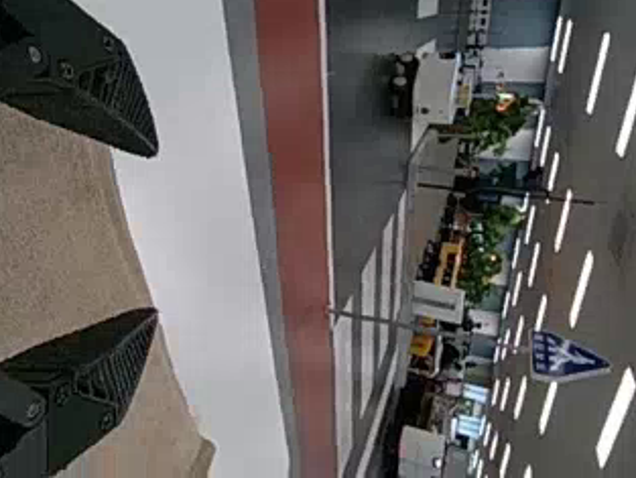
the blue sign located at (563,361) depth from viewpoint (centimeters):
295
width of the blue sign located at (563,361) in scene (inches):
18
